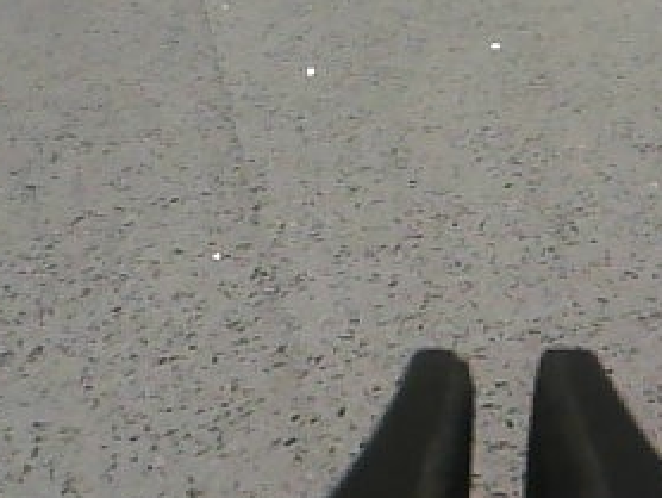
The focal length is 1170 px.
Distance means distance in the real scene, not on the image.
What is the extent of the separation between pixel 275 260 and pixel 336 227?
0.071 feet

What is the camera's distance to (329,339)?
0.969ft

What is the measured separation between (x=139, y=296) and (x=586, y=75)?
0.177 m

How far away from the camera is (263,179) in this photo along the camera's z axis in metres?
0.379

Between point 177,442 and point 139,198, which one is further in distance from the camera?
point 139,198

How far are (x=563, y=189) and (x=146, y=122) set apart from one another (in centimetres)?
16.8

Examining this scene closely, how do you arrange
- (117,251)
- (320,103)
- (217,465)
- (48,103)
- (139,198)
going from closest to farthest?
(217,465)
(117,251)
(139,198)
(320,103)
(48,103)

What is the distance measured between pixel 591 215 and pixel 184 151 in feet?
0.493

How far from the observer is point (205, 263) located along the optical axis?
0.339m

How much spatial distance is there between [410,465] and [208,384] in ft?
0.659

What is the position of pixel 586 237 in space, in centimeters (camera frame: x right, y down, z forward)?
(6.9, -0.3, 31.3)

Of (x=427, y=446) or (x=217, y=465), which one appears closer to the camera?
(x=427, y=446)

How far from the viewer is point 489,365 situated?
274 millimetres

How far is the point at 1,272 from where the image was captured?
1.168ft

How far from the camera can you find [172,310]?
320 millimetres

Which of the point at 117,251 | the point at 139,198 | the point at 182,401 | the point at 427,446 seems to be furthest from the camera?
the point at 139,198

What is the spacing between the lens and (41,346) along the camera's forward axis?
31.8 cm

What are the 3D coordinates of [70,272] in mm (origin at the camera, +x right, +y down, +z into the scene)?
(-72, 6, 349)

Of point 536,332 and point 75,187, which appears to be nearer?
point 536,332

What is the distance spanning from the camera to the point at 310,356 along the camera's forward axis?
0.951ft

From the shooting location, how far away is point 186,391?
0.288 m

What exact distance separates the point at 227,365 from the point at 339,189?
0.087 meters

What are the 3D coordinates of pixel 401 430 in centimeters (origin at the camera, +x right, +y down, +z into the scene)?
(0.6, 1.4, 9.6)
